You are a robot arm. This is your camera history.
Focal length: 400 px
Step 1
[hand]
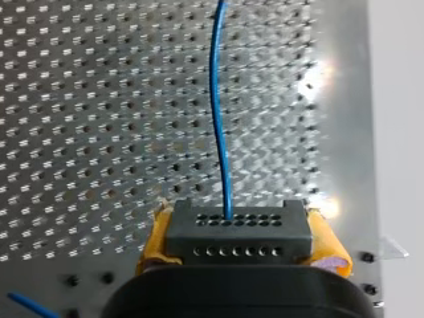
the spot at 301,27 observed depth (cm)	38
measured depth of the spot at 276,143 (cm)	37
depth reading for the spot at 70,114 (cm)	37
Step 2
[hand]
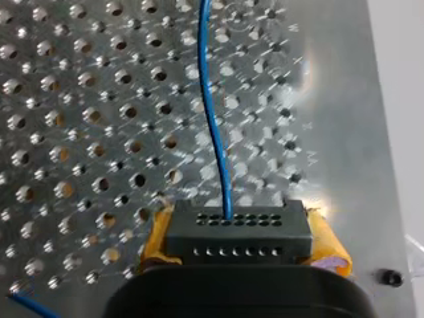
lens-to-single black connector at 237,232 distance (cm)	11
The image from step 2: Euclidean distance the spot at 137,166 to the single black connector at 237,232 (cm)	13
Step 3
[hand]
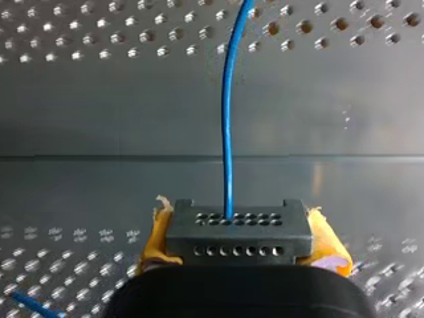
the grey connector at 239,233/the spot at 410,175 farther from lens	spot at 410,175
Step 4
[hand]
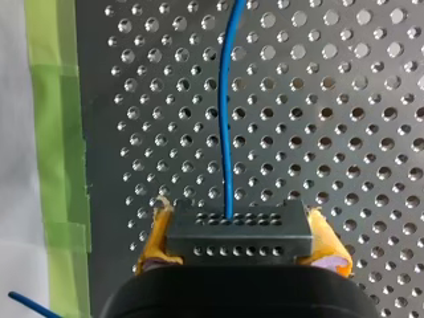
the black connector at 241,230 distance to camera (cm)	11
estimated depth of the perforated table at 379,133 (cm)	26
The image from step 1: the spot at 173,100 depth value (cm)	37
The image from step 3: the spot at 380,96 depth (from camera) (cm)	23
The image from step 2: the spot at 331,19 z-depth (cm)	24
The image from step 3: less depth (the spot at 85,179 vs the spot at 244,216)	spot at 244,216
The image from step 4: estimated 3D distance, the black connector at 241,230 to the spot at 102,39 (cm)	23
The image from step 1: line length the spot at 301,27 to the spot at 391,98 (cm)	11
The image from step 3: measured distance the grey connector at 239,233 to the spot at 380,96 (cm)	16
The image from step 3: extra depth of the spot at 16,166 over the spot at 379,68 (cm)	6
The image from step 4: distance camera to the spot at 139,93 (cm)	30
